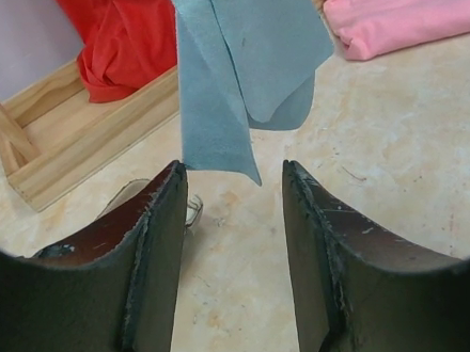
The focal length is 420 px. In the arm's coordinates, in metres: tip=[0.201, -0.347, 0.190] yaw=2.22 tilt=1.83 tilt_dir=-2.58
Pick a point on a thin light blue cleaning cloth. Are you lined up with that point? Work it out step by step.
Thin light blue cleaning cloth: pixel (253, 41)
Spot straight below the gripper: (234, 170)
Error right in the picture ≈ 0.020 m
Error up in the picture ≈ 0.013 m
Picture right, in the arm's axes = (cos(yaw), sin(yaw)) = (cos(2.22), sin(2.22)) = (-0.605, 0.797)
Picture up, in the arm's axes = (-sin(yaw), cos(yaw)) = (-0.797, -0.605)
Move = error right × picture right + error up × picture up = 0.020 × (-0.605, 0.797) + 0.013 × (-0.797, -0.605) = (-0.022, 0.008) m
New position = tip + move = (0.201, -0.347) + (-0.022, 0.008) = (0.179, -0.339) m
Length of the move = √((-0.022)² + 0.008²) = 0.023 m
Lined up (within 0.02 m)? 0.023 ≥ 0.02, so no
